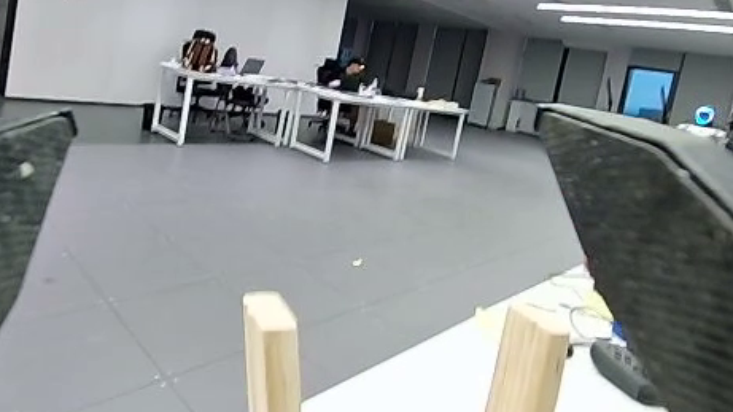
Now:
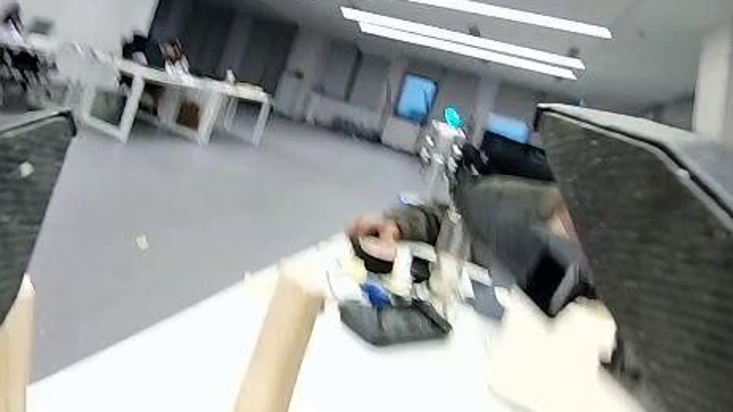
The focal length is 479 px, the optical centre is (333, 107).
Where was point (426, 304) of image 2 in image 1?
hidden
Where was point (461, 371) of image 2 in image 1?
out of view
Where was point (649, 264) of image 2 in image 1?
on the gripper
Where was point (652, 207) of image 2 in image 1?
on the gripper
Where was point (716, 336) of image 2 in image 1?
on the gripper
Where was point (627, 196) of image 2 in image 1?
on the gripper
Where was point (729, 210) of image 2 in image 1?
on the gripper
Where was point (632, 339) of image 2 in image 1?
on the gripper
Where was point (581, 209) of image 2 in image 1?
on the gripper
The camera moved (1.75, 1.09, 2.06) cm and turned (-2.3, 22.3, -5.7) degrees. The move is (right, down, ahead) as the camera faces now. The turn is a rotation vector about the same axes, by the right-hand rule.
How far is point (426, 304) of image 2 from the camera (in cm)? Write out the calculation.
Same point in image 1: hidden, so can't triangulate
Estimated depth ≈ 92.8 cm
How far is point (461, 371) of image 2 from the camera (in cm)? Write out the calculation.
Same point in image 1: out of view, so can't triangulate
Estimated depth ≈ 75.0 cm
